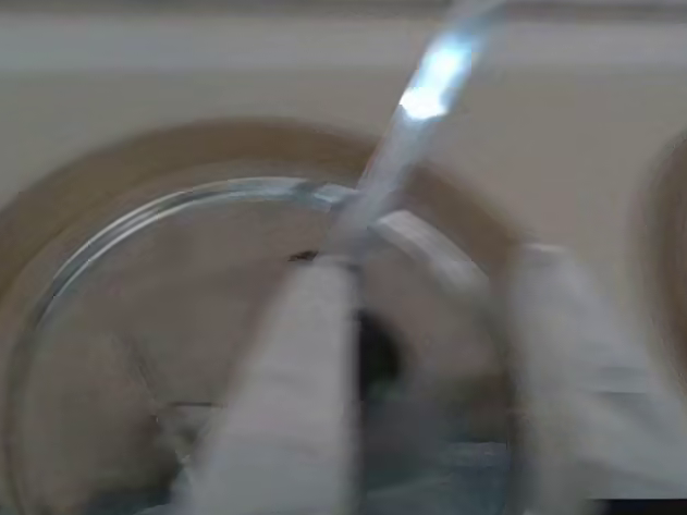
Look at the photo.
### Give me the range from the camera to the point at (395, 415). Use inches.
12.8 in

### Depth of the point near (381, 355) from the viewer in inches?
13.3 in

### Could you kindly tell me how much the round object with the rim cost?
I can't tell its price from the photo

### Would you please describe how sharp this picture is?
Blurry, with little fine detail

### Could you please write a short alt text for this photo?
A blurry close-up of pale gripper jaws over a round object with a shiny rim on a light surface.

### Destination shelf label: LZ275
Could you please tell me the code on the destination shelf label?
LZ275

